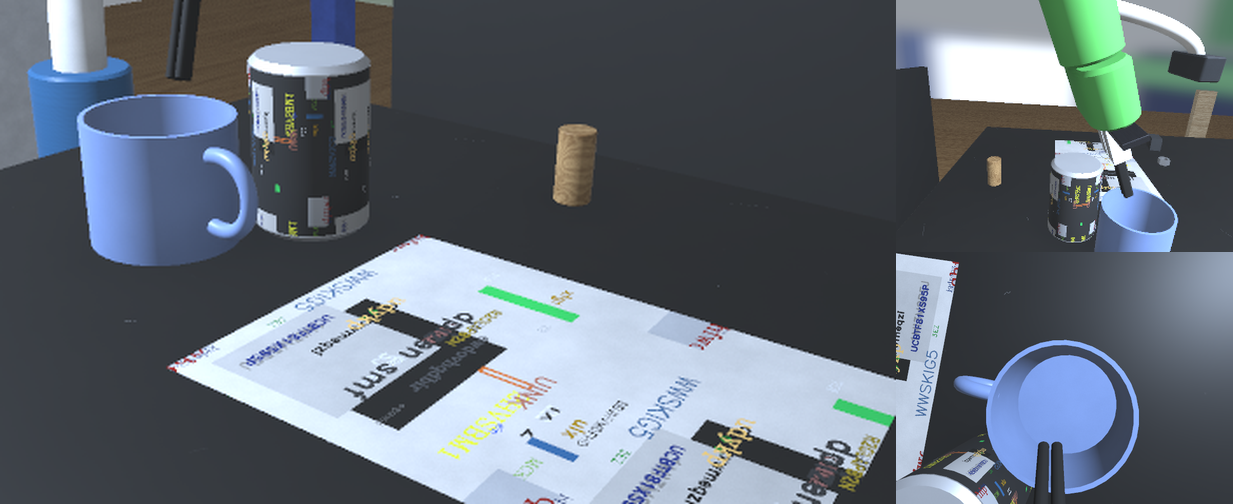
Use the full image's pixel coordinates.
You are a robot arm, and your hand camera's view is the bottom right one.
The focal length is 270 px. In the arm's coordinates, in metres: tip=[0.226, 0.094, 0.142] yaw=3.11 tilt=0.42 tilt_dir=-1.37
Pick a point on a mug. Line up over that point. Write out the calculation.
Mug: pixel (1060, 412)
Going straight down, the gripper lands at: (1061, 421)
Gap right in the picture ≈ -0.001 m
Gap up in the picture ≈ 0.009 m
Picture right, in the arm's axes = (cos(yaw), sin(yaw)) = (cos(3.11), sin(3.11)) = (-1.000, 0.032)
Picture up, in the arm's axes = (-sin(yaw), cos(yaw)) = (-0.032, -1.000)
Move = gap right * picture right + gap up * picture up = -0.001 * (-1.000, 0.032) + 0.009 * (-0.032, -1.000) = (0.001, -0.009) m
Target = tip + move = (0.226, 0.094) + (0.001, -0.009) = (0.227, 0.085) m
Length of the move = sqrt(0.001^2 + (-0.009)^2) = 0.009 m
Lined up before moving (within 0.02 m)? 0.009 < 0.02, so yes
